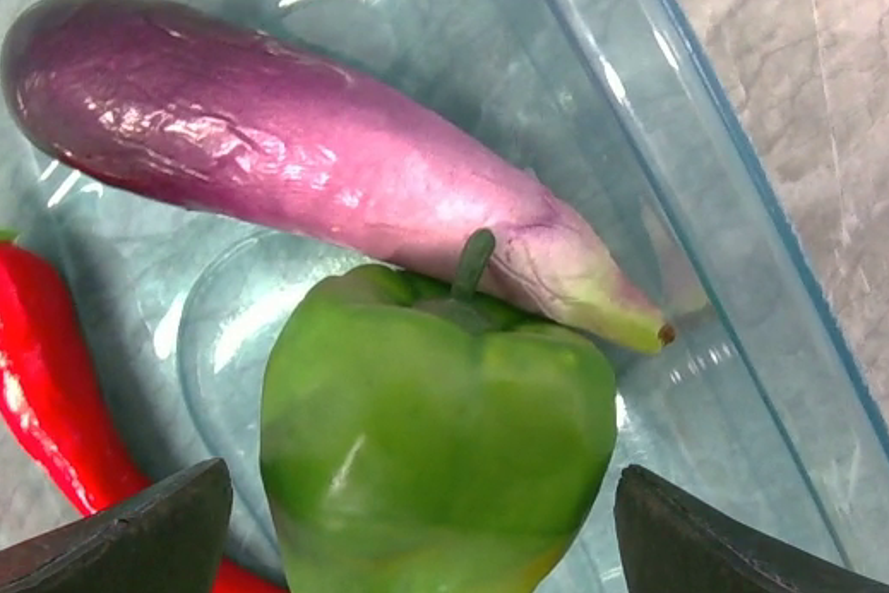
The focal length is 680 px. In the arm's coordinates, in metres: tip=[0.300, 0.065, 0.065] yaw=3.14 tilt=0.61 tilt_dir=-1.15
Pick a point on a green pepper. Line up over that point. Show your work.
Green pepper: pixel (437, 422)
Spot straight below the gripper: (417, 481)
Gap right in the image ≈ 0.012 m
Gap up in the image ≈ 0.023 m
Image right, in the arm's axes = (cos(yaw), sin(yaw)) = (cos(3.14), sin(3.14)) = (-1.000, 0.002)
Image up, in the arm's axes = (-sin(yaw), cos(yaw)) = (-0.002, -1.000)
Move = gap right × image right + gap up × image up = 0.012 × (-1.000, 0.002) + 0.023 × (-0.002, -1.000) = (-0.012, -0.023) m
Target = tip + move = (0.300, 0.065) + (-0.012, -0.023) = (0.288, 0.042) m
Length of the move = √((-0.012)² + (-0.023)²) = 0.026 m
Lined up before moving (within 0.02 m)? 0.026 ≥ 0.02, so no
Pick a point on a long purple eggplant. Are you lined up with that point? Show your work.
Long purple eggplant: pixel (175, 105)
Spot straight below the gripper: (417, 481)
Gap right in the image ≈ -0.055 m
Gap up in the image ≈ 0.079 m
Image right, in the arm's axes = (cos(yaw), sin(yaw)) = (cos(3.14), sin(3.14)) = (-1.000, 0.002)
Image up, in the arm's axes = (-sin(yaw), cos(yaw)) = (-0.002, -1.000)
Move = gap right × image right + gap up × image up = -0.055 × (-1.000, 0.002) + 0.079 × (-0.002, -1.000) = (0.055, -0.079) m
Target = tip + move = (0.300, 0.065) + (0.055, -0.079) = (0.355, -0.014) m
Length of the move = √(0.055² + (-0.079)²) = 0.096 m
Lined up (within 0.02 m)? 0.096 ≥ 0.02, so no
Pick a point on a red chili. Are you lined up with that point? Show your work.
Red chili: pixel (7, 299)
Spot straight below the gripper: (417, 481)
Gap right in the image ≈ -0.136 m
Gap up in the image ≈ 0.030 m
Image right, in the arm's axes = (cos(yaw), sin(yaw)) = (cos(3.14), sin(3.14)) = (-1.000, 0.002)
Image up, in the arm's axes = (-sin(yaw), cos(yaw)) = (-0.002, -1.000)
Move = gap right × image right + gap up × image up = -0.136 × (-1.000, 0.002) + 0.030 × (-0.002, -1.000) = (0.136, -0.030) m
Target = tip + move = (0.300, 0.065) + (0.136, -0.030) = (0.436, 0.035) m
Length of the move = √(0.136² + (-0.030)²) = 0.139 m
Lined up (within 0.02 m)? 0.139 ≥ 0.02, so no
